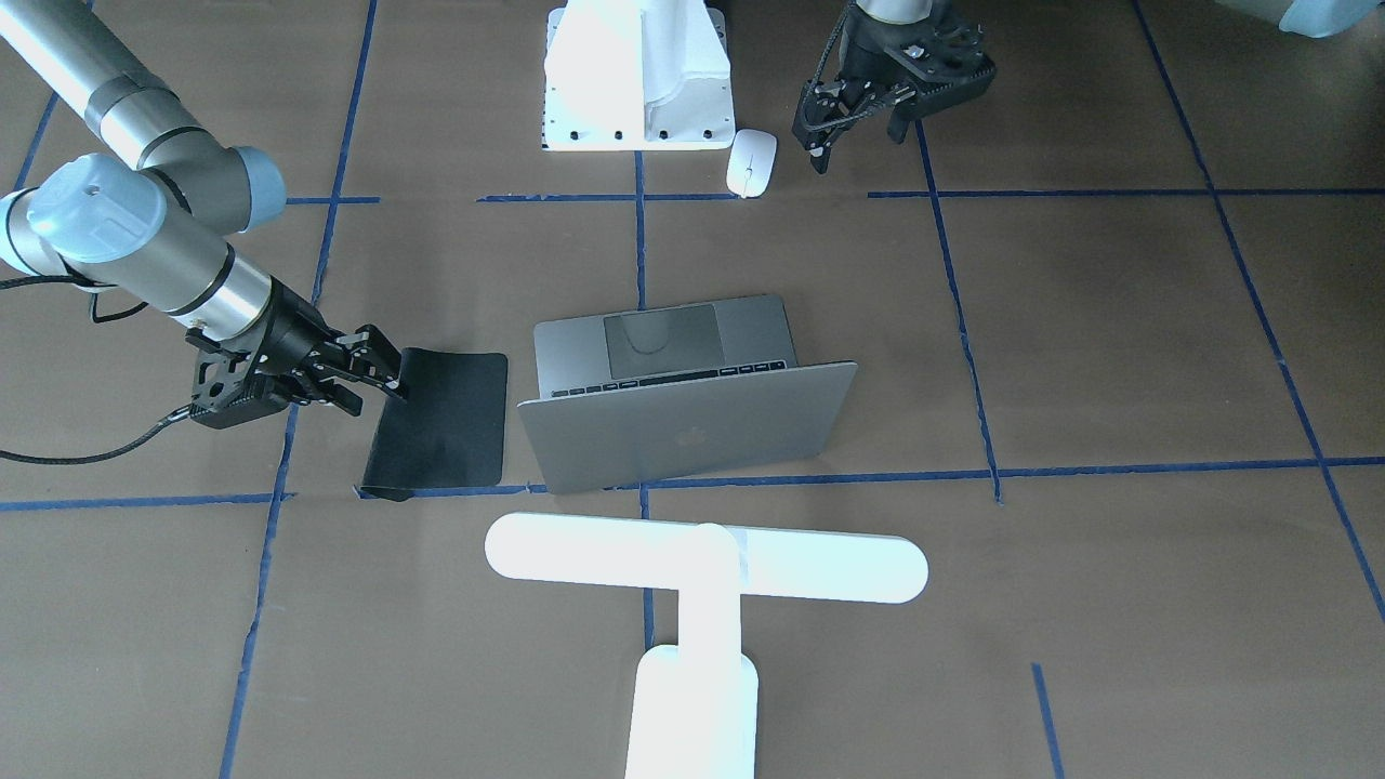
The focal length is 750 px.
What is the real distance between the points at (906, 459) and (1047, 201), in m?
0.45
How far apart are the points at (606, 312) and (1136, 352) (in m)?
0.66
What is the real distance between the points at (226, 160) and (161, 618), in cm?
46.1
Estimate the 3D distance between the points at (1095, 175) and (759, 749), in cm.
88.8
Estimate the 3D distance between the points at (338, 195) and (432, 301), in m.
0.21
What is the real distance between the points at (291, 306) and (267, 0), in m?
0.75
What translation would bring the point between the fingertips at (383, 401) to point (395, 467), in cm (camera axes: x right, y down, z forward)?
0.4, 7.2, 2.1
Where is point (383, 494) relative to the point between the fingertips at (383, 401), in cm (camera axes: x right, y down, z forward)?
-0.8, 10.2, 1.9
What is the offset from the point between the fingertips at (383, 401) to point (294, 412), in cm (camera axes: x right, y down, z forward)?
-12.5, 1.3, 5.7
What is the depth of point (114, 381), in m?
0.85
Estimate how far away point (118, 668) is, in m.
0.74
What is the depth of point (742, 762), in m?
0.41
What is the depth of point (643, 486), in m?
0.83
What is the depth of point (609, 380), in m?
0.88
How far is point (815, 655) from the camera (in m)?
0.77
